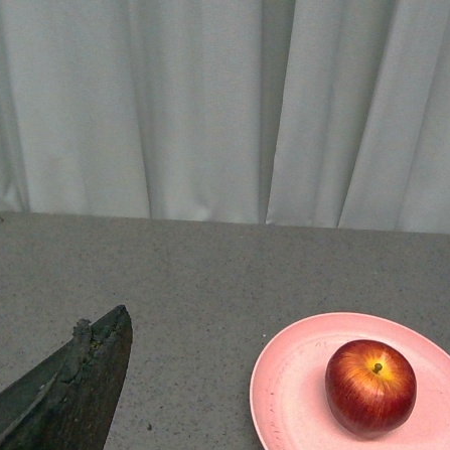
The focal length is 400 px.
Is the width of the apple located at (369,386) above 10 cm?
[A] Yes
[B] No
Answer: [B]
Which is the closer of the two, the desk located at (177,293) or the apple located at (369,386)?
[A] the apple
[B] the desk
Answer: [A]
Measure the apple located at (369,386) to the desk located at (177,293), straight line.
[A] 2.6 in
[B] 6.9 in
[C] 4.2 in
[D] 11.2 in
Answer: [D]
